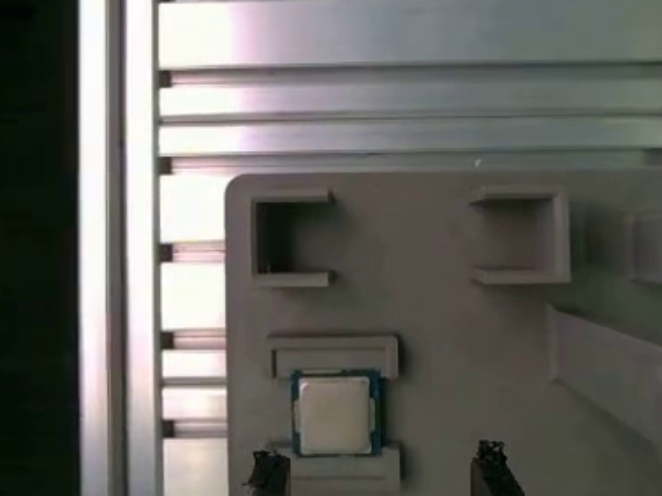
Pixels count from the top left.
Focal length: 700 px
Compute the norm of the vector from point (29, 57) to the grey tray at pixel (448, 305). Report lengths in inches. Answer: approximately 43.4 in
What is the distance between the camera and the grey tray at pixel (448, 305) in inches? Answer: approximately 12.2 in
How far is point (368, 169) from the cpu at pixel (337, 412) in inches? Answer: approximately 4.2 in
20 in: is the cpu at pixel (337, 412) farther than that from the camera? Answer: no
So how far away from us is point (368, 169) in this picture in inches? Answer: approximately 12.5 in
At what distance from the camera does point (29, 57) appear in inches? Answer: approximately 46.6 in
